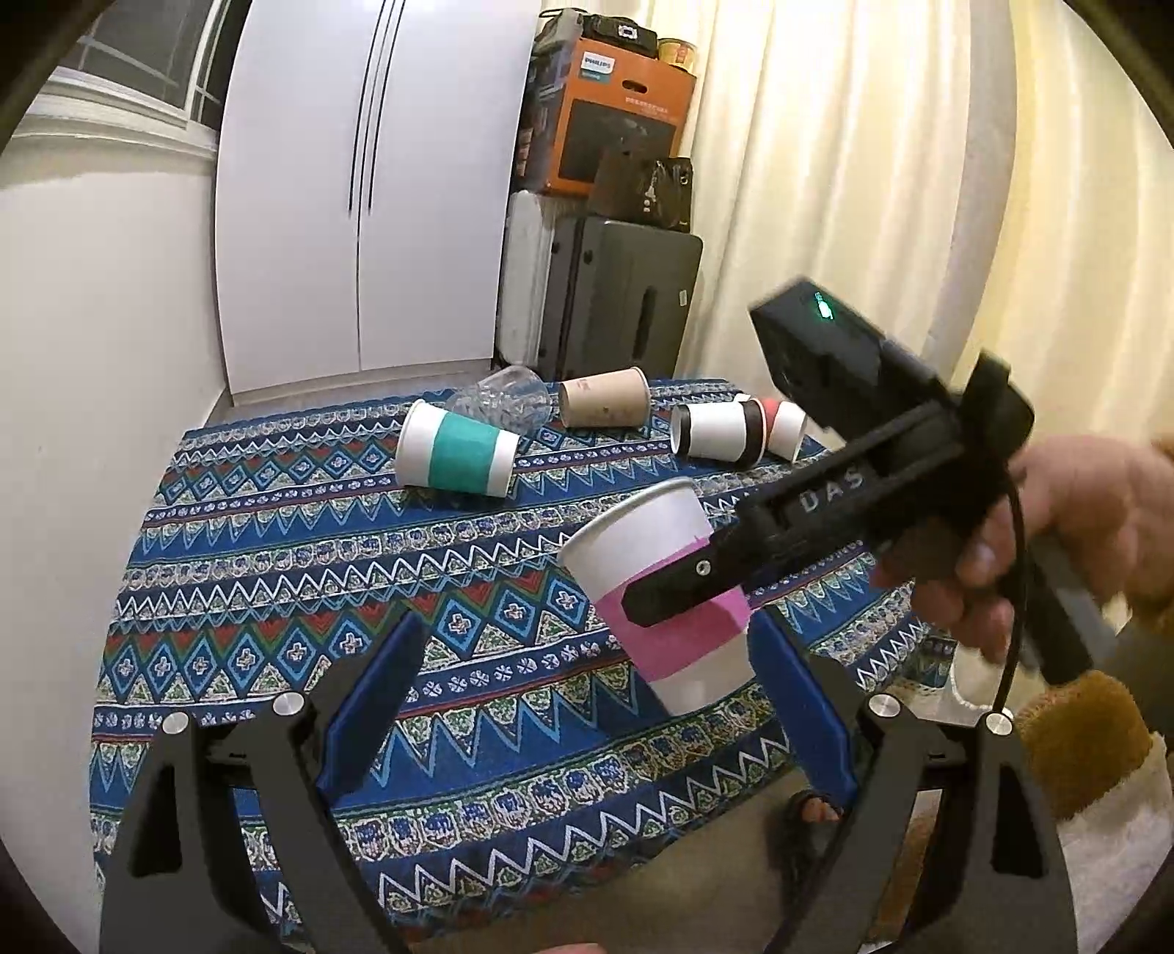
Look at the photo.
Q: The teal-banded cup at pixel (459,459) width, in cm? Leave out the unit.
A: 6.2
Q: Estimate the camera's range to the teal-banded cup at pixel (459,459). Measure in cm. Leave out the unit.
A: 34.2
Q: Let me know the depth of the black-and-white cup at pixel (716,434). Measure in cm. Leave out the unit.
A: 45.6
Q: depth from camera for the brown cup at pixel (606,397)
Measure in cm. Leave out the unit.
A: 47.3
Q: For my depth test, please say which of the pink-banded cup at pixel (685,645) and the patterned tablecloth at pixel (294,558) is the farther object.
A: patterned tablecloth
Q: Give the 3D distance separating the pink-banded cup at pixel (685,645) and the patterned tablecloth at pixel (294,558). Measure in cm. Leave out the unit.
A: 27.9
